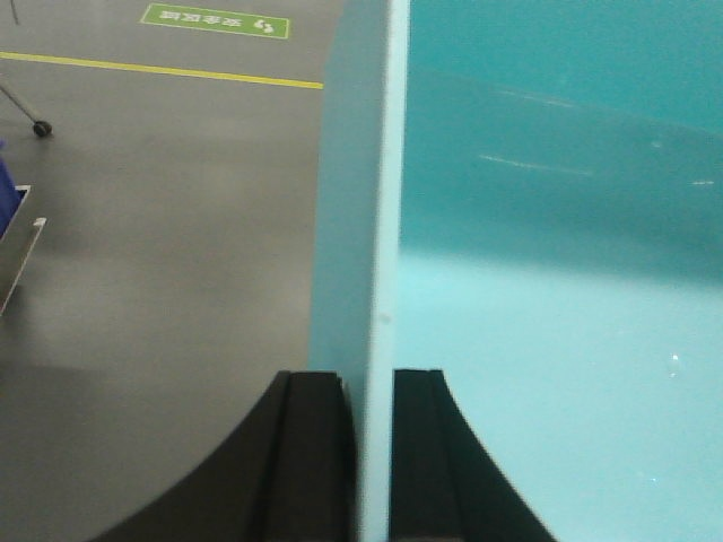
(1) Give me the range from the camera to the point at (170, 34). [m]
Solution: approximately 2.838 metres
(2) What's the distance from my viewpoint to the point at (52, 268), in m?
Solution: approximately 1.599 metres
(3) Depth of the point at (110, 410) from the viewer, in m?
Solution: approximately 1.310 metres
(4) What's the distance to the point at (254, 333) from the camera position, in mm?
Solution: approximately 1541 millimetres
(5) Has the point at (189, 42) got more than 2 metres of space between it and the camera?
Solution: yes
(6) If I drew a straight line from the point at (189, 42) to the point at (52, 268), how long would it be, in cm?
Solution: approximately 162.7 centimetres
